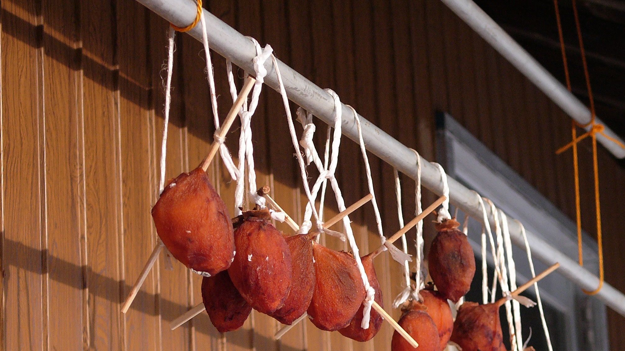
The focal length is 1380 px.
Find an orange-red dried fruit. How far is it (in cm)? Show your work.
Pixel: (194, 223)
Edge pixels: (175, 177), (216, 274)
Size in the image = sqrt((216 - 175)**2 + (274 - 177)**2) = 105 px
Physical size ~ 6.8 cm
Distance from the camera = focal length * physical size / size in the image = 1380 * 6.8 / 105 = 89.4 cm
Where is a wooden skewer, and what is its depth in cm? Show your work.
Pixel: (204, 166)
Edge pixels: (123, 312), (252, 78)
Size in the image = sqrt((252 - 123)**2 + (312 - 78)**2) = 267 px
Physical size ~ 18.0 cm
Distance from the camera = focal length * physical size / size in the image = 1380 * 18.0 / 267 = 93.0 cm
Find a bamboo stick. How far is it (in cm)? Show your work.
Pixel: (228, 122)
Edge pixels: (202, 169), (251, 77)
Size in the image = sqrt((251 - 202)**2 + (169 - 77)**2) = 104 px
Physical size ~ 7.0 cm
Distance from the camera = focal length * physical size / size in the image = 1380 * 7.0 / 104 = 92.9 cm
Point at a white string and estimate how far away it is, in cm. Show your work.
Pixel: (341, 208)
Edge pixels: (327, 89), (367, 327)
Size in the image = sqrt((367 - 327)**2 + (327 - 89)**2) = 241 px
Physical size ~ 18.3 cm
Distance from the camera = focal length * physical size / size in the image = 1380 * 18.3 / 241 = 104.8 cm
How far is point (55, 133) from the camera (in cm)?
122.2
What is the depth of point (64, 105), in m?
1.239
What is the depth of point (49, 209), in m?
1.200
